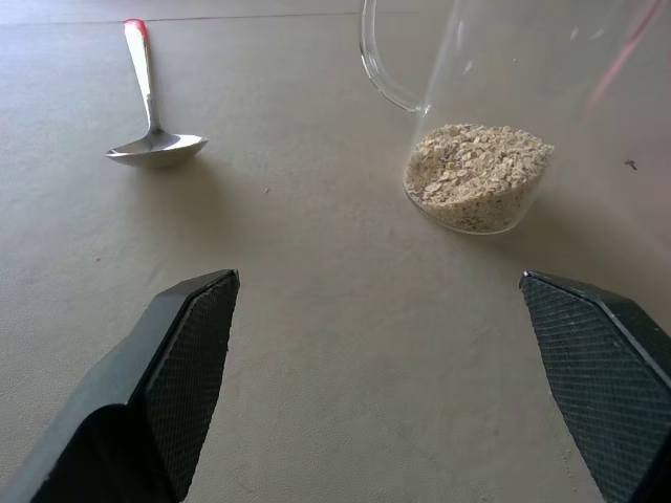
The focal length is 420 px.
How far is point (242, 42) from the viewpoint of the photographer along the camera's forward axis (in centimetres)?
25.8

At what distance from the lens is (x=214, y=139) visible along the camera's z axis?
0.203 metres

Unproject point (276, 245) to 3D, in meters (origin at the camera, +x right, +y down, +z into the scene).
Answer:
(-0.025, -0.003, 0.170)

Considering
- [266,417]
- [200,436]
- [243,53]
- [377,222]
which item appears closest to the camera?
[200,436]

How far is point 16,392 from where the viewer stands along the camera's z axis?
0.122m

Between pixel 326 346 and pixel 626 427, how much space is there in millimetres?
94

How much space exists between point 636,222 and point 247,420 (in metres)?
0.205

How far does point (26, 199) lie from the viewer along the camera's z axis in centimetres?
16.6

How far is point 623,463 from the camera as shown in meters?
0.065

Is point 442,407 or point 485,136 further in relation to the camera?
point 485,136

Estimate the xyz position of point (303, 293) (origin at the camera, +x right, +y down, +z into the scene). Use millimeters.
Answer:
(-13, 15, 157)

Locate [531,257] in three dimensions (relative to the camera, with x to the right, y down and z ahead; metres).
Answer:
(0.085, 0.002, 0.184)

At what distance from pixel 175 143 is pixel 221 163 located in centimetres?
2.3

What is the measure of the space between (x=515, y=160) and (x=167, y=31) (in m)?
0.217

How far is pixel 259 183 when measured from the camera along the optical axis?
0.190 m

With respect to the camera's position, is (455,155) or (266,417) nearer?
(266,417)

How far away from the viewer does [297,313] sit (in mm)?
151

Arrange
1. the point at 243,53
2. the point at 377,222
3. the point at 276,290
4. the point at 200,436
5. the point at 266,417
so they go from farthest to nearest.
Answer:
the point at 243,53, the point at 377,222, the point at 276,290, the point at 266,417, the point at 200,436

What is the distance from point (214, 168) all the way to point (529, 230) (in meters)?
0.149

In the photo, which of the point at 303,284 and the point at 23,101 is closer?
the point at 303,284

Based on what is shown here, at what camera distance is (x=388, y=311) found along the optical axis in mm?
158

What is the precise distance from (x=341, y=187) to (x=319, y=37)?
0.449ft

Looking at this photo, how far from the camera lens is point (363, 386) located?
13.8 cm
